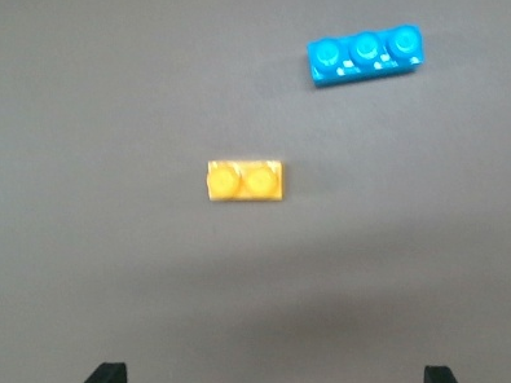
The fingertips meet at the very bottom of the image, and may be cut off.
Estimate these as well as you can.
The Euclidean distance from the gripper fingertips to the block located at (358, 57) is 29.4 centimetres.
